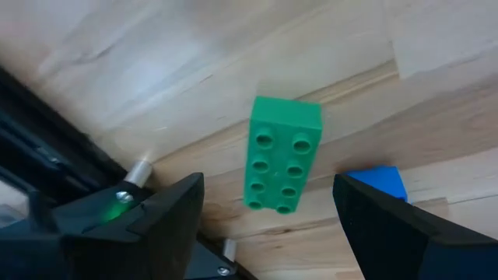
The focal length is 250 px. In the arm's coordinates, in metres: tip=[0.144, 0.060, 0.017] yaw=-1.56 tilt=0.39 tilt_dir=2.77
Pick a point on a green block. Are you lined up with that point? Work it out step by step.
Green block: pixel (284, 154)
Where the gripper would land: (276, 162)
Offset right in the picture ≈ 0.003 m
Offset up in the picture ≈ 0.005 m
Picture right, in the arm's axes = (cos(yaw), sin(yaw)) = (cos(-1.56), sin(-1.56)) = (0.011, -1.000)
Picture up, in the arm's axes = (-sin(yaw), cos(yaw)) = (1.000, 0.011)
Move = offset right × picture right + offset up × picture up = 0.003 × (0.011, -1.000) + 0.005 × (1.000, 0.011) = (0.005, -0.003) m
New position = tip + move = (0.144, 0.060) + (0.005, -0.003) = (0.149, 0.057) m
Length of the move = √(0.005² + (-0.003)²) = 0.006 m
Lined up (within 0.02 m)? 0.006 < 0.02, so yes
